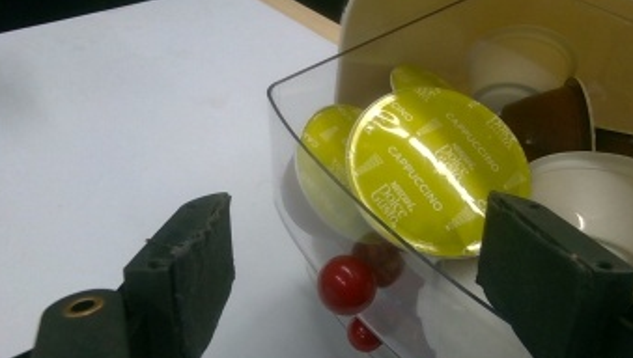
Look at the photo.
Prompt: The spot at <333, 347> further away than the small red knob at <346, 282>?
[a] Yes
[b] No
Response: [a]

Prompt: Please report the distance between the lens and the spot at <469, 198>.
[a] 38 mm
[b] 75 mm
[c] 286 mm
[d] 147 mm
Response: [d]

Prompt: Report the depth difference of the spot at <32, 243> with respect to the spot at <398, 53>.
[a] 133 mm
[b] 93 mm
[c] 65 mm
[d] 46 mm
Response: [b]

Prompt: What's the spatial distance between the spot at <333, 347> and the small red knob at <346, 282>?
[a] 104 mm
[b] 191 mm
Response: [a]

